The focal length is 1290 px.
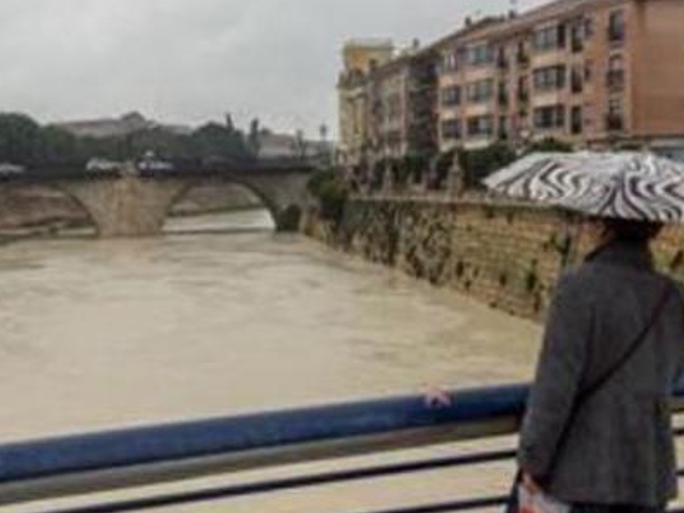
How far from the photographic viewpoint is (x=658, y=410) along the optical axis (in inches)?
121

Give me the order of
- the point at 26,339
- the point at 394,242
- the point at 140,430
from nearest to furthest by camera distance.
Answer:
the point at 140,430, the point at 26,339, the point at 394,242

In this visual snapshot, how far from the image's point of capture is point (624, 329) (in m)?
3.00

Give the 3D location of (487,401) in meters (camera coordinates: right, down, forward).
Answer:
(0.37, 0.37, 3.33)

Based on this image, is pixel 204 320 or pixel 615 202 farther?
pixel 204 320

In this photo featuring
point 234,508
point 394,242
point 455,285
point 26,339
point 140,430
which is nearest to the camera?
point 140,430

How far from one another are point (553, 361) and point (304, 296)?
124 ft

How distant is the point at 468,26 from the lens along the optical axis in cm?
7706

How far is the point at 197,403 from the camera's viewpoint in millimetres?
21603

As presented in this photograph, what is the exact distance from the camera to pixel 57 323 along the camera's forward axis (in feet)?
112

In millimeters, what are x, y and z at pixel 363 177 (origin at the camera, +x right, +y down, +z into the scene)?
(1117, -4196, 68835)

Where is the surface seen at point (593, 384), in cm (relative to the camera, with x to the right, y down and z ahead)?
(58, 30, 303)

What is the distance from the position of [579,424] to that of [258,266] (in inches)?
1974

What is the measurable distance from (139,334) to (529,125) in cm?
3311

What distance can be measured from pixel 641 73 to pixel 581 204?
155 feet

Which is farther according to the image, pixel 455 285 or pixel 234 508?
pixel 455 285

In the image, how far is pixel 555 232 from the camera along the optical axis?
33784mm

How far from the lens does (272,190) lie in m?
78.8

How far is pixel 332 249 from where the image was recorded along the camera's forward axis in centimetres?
6366

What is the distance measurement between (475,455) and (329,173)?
71436mm

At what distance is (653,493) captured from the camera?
3.11 metres

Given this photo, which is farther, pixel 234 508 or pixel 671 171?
pixel 234 508

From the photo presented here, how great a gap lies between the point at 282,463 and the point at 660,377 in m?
0.92
